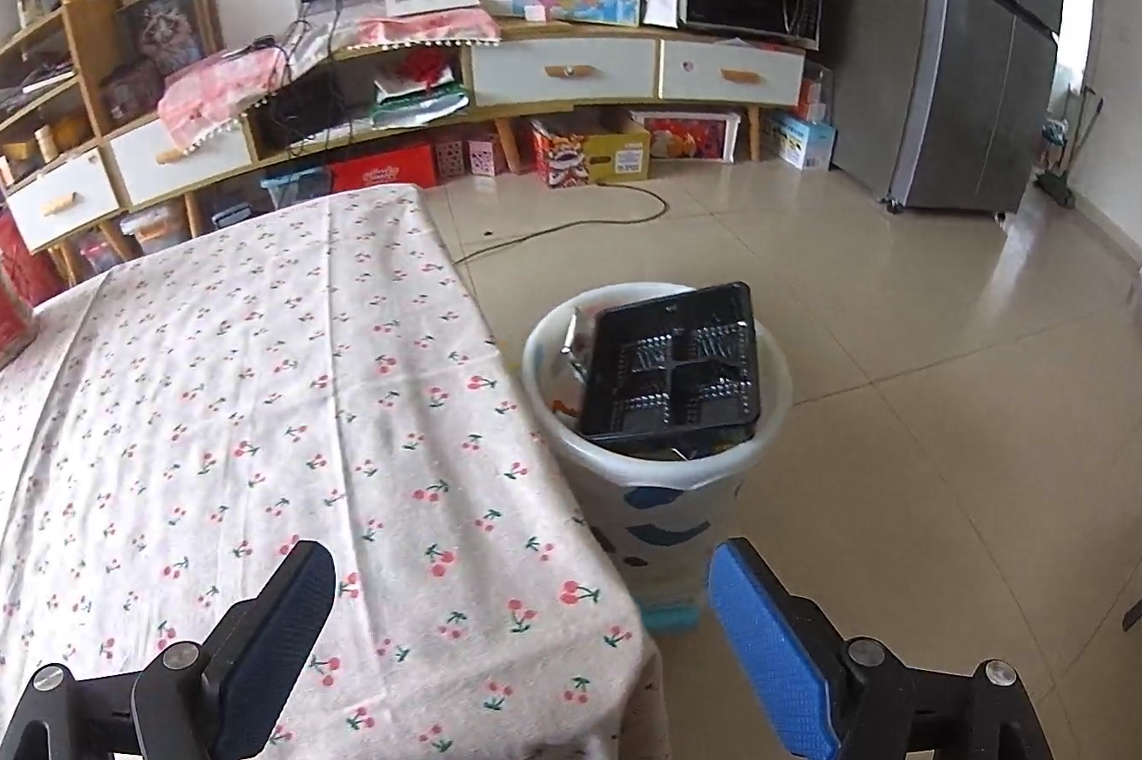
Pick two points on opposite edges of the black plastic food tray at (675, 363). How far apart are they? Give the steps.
Physical span ≈ 11.3 cm
Opposite edges: (587, 380), (757, 366)
Span in the image = √((757 − 587)² + (380 − 366)²) = 171 px
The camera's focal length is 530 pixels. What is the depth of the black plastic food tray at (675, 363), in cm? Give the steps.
Depth = focal length × physical span / span in the image = 530 × 11.3 / 171 = 35.0 cm
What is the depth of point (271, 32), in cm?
103.9
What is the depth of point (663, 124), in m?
1.290
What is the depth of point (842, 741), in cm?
5.2
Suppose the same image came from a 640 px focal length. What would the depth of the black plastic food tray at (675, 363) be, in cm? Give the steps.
Depth = focal length × physical span / span in the image = 640 × 11.3 / 171 = 42.3 cm
